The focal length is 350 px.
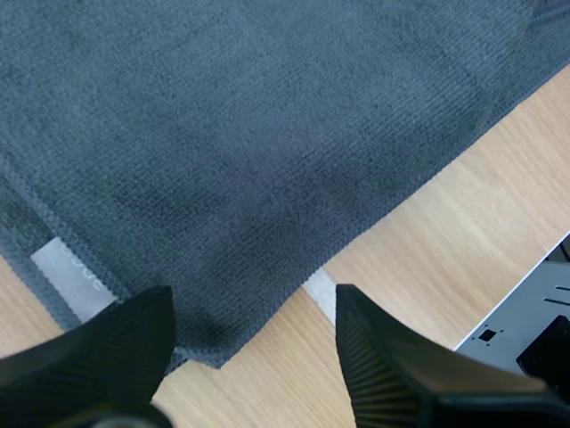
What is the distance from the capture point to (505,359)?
2.068ft

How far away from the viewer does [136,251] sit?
13.4 centimetres

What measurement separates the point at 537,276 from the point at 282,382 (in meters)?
0.81

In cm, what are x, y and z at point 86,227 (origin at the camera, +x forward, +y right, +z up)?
(13.1, -7.7, -0.7)

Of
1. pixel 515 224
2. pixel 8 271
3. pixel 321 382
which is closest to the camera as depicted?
pixel 8 271

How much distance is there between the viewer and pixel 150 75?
14.3 cm

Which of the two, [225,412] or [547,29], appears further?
[547,29]

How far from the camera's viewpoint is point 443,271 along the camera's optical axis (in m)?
0.17

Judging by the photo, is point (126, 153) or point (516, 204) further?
point (516, 204)

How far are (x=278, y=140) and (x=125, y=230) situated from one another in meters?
0.07

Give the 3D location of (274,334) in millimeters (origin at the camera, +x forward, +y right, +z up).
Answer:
(149, -6, -54)

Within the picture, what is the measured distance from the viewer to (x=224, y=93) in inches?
5.87

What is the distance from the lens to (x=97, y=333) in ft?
0.22

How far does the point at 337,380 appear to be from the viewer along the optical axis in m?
0.15

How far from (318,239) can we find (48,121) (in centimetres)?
11.5

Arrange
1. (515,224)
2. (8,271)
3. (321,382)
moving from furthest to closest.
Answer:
1. (515,224)
2. (321,382)
3. (8,271)

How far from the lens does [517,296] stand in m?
0.75

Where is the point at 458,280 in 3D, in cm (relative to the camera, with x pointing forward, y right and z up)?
(16.9, 8.2, -3.5)

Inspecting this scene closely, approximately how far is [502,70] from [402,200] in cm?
6.7

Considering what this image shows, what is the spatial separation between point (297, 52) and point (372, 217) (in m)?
0.08

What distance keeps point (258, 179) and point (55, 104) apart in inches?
3.33

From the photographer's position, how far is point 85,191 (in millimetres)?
132
